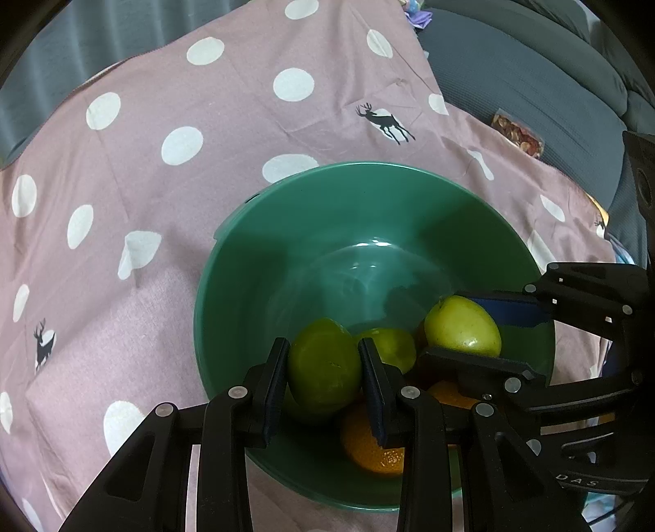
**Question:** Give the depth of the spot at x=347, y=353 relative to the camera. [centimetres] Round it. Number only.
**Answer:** 10

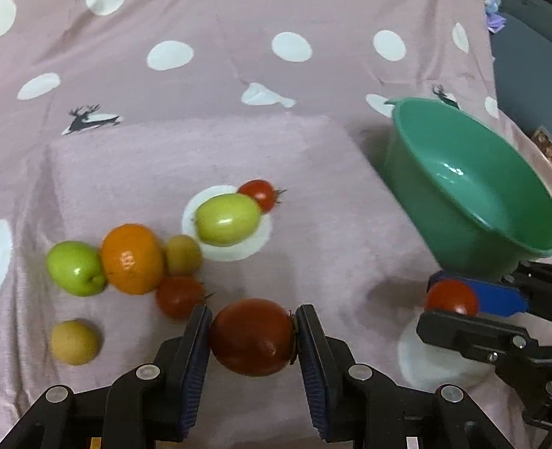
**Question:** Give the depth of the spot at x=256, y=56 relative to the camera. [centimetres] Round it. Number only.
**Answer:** 43

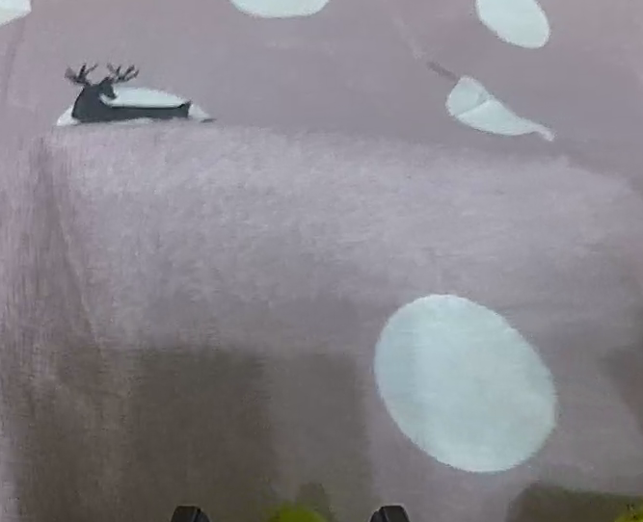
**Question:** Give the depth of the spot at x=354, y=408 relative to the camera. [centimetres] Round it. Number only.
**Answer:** 18

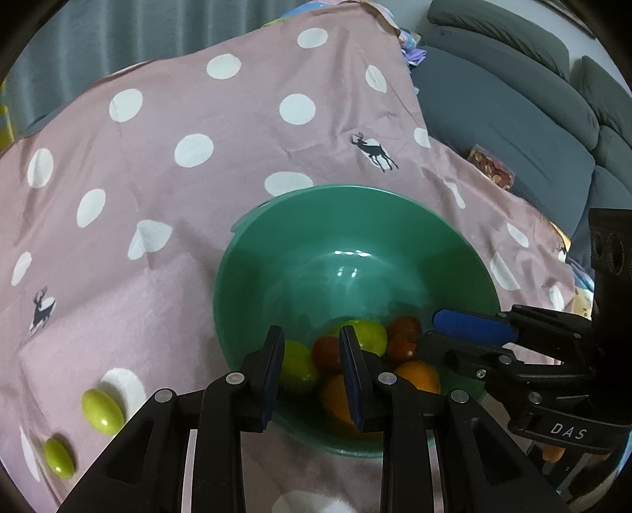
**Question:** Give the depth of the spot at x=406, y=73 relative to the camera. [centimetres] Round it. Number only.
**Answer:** 40

